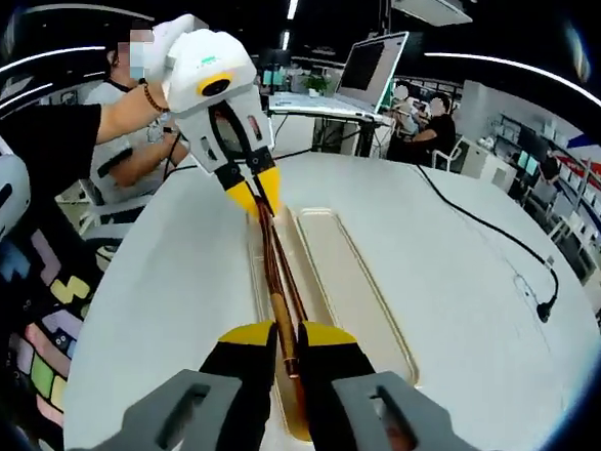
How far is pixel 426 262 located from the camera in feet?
0.78

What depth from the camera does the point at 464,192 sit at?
0.48 meters

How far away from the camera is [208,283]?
18.4 centimetres

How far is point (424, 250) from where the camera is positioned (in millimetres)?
256

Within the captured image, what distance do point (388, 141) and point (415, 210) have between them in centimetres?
188.8

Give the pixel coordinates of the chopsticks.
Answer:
(270,258)

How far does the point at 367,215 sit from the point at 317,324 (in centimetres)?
23.0

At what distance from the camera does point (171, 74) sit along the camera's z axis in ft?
0.36

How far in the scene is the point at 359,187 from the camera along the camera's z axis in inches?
15.12

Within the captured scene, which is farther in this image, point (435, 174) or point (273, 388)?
point (435, 174)

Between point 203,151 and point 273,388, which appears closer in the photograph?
point 273,388

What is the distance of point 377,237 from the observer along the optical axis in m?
0.27

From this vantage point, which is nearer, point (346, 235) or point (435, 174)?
point (346, 235)

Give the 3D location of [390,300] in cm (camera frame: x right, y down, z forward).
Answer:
(8.9, 7.3, 19.0)

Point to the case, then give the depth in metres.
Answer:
[358,287], 0.201 metres

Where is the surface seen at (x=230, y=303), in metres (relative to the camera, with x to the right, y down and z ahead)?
(-0.060, 0.068, 0.171)

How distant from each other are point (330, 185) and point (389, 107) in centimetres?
147.7

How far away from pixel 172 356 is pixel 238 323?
0.06m

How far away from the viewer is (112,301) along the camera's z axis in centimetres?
14.0
